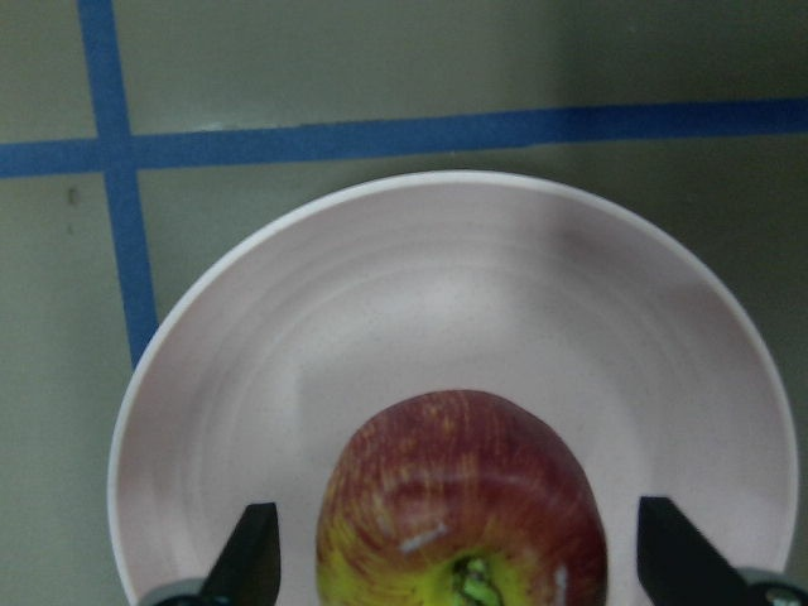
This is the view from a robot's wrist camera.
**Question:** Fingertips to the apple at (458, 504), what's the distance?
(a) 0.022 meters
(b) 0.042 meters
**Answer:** (b)

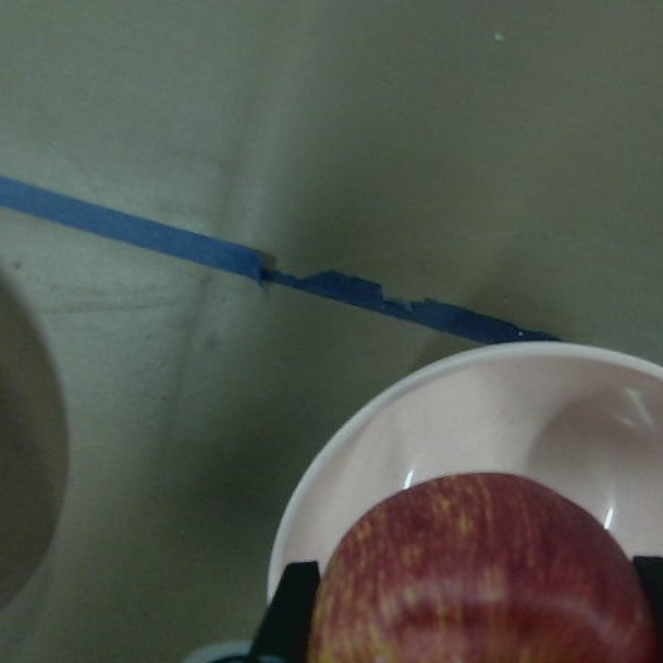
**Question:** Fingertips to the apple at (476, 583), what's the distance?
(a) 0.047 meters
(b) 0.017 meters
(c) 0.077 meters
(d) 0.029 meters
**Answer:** (a)

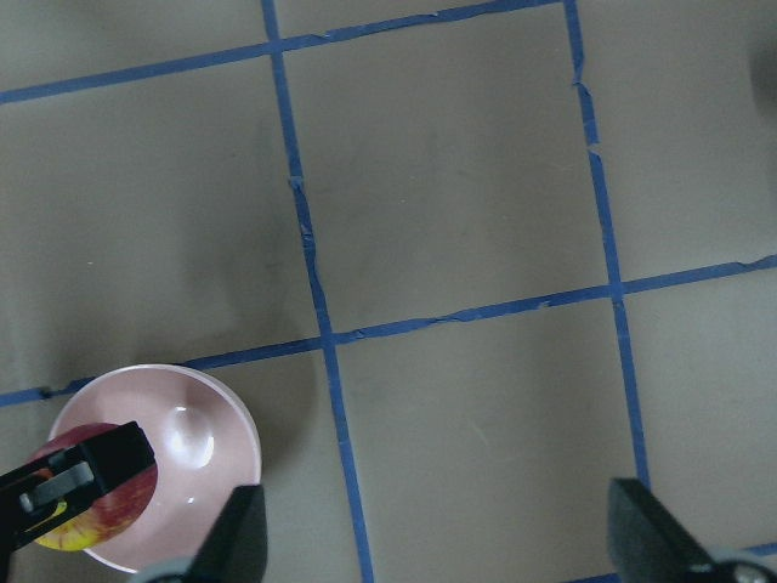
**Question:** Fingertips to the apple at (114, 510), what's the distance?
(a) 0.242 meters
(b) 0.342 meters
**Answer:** (a)

